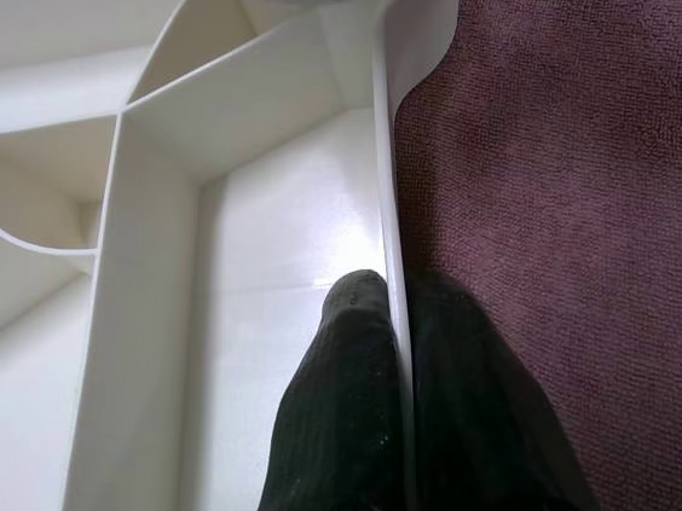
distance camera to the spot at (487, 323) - 0.070m
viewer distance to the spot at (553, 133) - 0.124m
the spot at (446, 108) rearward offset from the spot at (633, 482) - 0.046m
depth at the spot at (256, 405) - 0.124m
